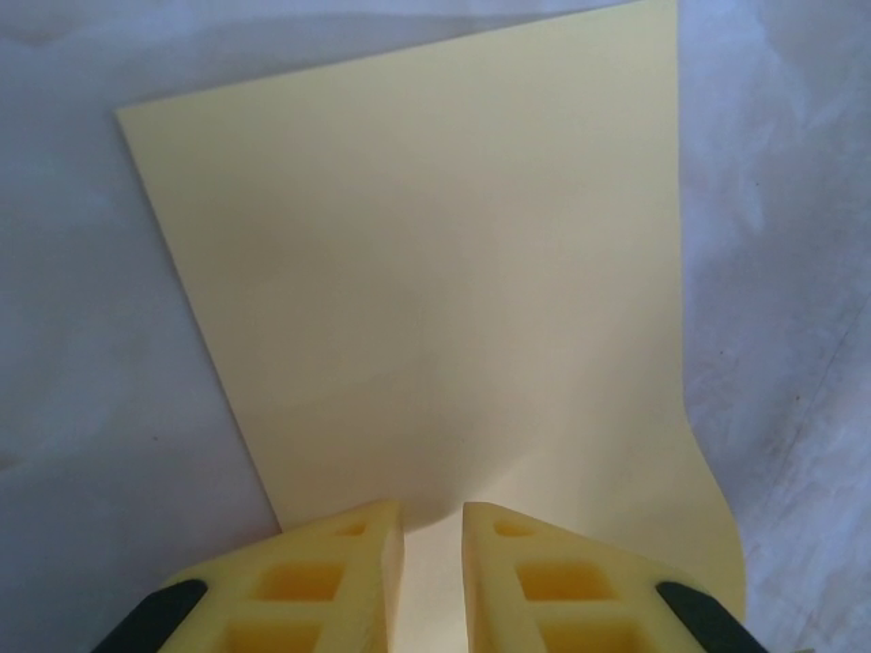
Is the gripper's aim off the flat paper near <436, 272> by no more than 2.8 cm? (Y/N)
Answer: N
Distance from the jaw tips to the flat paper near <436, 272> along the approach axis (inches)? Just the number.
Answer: 0.4
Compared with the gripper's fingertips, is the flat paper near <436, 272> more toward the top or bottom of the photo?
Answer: top
